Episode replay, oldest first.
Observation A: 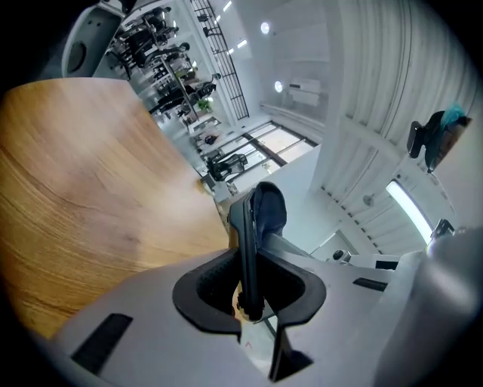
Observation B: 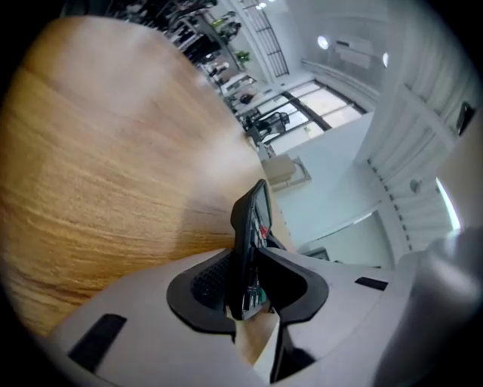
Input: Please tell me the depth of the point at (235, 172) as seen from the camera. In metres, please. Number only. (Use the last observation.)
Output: 0.29
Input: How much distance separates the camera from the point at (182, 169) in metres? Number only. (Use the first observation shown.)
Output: 0.65
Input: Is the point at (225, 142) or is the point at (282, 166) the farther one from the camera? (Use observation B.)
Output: point at (282, 166)
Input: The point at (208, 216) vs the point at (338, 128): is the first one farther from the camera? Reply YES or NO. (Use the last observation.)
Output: NO
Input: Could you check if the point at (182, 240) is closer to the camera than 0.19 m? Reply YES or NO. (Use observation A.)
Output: NO
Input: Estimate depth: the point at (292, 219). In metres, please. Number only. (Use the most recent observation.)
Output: 2.43
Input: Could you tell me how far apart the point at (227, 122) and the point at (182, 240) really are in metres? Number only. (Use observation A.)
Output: 6.90
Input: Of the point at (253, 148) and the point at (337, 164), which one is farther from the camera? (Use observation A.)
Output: point at (253, 148)
